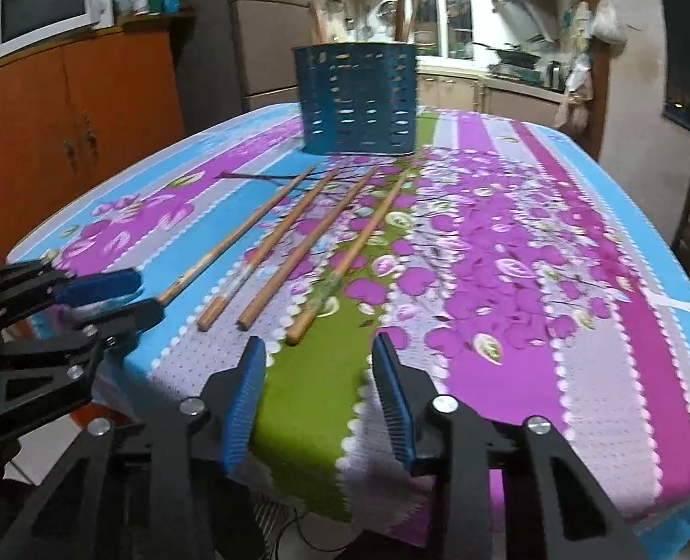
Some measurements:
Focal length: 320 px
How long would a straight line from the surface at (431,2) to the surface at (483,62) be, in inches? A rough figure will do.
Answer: It's about 35 in.
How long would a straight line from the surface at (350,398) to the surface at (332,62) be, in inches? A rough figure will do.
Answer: It's about 14 in.
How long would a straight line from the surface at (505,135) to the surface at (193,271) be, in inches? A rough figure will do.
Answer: It's about 22 in.
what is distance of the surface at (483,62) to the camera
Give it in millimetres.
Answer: Maybe 2660 mm.
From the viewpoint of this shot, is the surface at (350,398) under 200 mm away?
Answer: Yes
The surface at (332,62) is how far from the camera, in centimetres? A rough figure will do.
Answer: 30 cm or so.
